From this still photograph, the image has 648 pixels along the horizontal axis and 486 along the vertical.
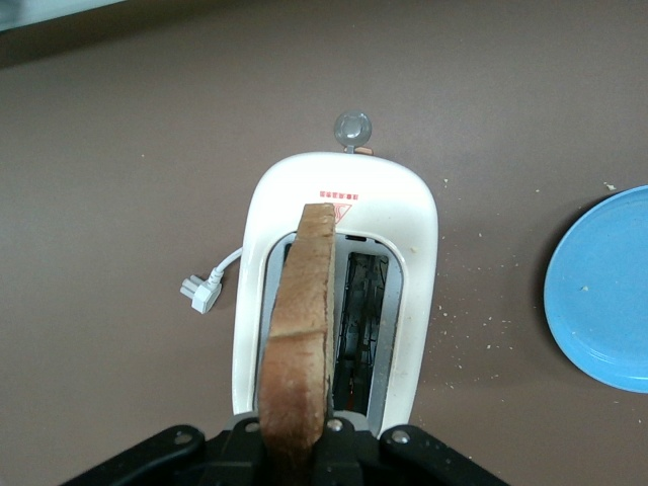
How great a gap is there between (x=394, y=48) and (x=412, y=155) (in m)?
0.105

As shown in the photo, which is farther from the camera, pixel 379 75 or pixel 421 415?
pixel 421 415

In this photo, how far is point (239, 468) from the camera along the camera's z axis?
0.091m

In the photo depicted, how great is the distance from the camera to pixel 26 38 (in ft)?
1.375

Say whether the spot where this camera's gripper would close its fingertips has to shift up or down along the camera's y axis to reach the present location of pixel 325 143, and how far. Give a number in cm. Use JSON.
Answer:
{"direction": "up", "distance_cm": 16.8}

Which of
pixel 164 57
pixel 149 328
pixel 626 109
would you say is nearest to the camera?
pixel 626 109

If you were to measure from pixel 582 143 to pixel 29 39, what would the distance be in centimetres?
57.9

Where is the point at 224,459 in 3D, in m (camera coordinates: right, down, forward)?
(-0.025, 0.052, 0.096)

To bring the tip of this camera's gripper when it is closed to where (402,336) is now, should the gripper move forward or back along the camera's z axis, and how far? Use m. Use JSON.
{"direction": "forward", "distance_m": 0.085}

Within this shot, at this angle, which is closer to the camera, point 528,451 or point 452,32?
point 452,32

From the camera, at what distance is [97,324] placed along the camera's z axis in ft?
1.491

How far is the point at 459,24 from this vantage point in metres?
0.371

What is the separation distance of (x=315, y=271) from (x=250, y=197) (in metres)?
0.292

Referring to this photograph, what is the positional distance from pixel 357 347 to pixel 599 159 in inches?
11.94

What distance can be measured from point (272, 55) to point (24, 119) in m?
0.288

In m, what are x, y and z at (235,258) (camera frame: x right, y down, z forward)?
(-0.099, 0.012, 0.423)

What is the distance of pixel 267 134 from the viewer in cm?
40.4

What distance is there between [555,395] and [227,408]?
0.357m

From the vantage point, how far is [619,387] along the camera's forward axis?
37.3 centimetres

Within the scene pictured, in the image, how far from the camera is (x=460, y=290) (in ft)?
1.322

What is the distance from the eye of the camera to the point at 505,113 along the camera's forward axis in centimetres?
37.6

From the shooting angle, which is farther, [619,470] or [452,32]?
[619,470]

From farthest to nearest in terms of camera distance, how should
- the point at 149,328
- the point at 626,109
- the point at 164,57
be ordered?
the point at 149,328 > the point at 164,57 > the point at 626,109

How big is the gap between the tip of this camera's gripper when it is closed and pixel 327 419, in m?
0.045

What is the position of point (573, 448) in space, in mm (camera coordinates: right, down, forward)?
(260, 212, 411)

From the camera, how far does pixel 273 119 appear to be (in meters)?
0.402

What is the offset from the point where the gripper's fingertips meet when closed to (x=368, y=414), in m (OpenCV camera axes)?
(0.038, 0.053, 0.105)
